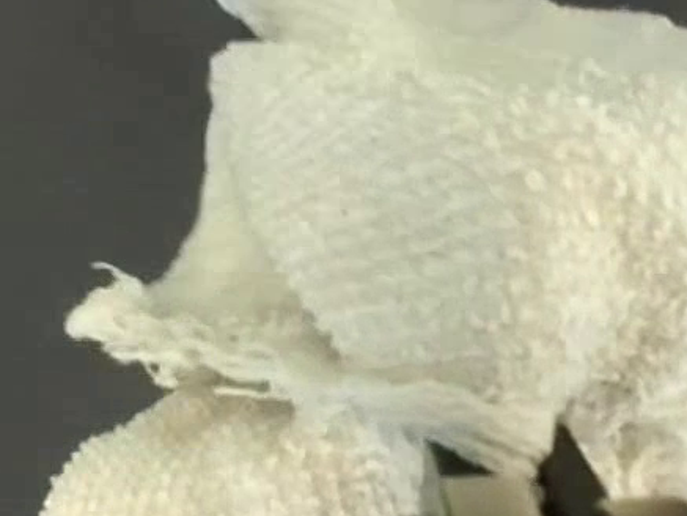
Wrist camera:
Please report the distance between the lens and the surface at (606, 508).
About 0.137 metres.
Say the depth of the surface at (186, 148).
About 0.414 metres.
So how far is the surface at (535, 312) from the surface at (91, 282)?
About 0.289 metres.
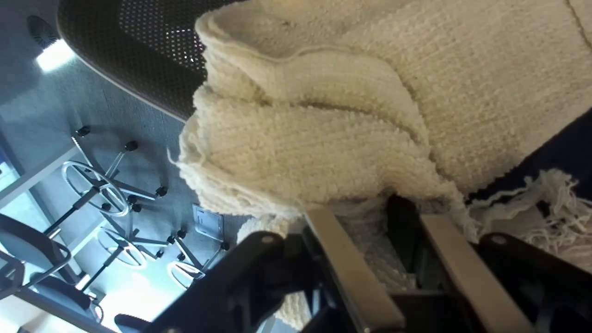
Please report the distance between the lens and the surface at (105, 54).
About 0.211 metres.
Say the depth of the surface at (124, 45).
About 0.216 metres.
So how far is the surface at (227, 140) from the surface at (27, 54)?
About 2.647 metres.
